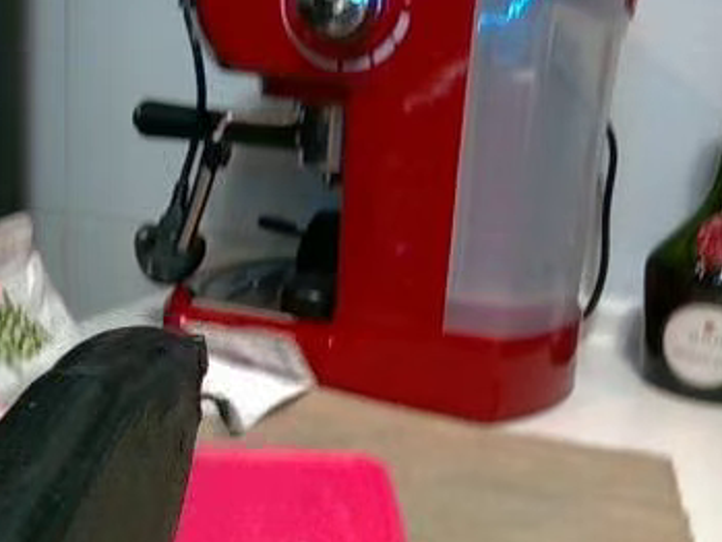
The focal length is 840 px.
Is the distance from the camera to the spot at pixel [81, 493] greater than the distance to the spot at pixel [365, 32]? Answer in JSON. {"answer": false}
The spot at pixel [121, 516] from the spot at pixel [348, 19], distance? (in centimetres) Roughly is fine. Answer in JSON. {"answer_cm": 41}
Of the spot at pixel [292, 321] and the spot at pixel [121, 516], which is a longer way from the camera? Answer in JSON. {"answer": "spot at pixel [292, 321]"}
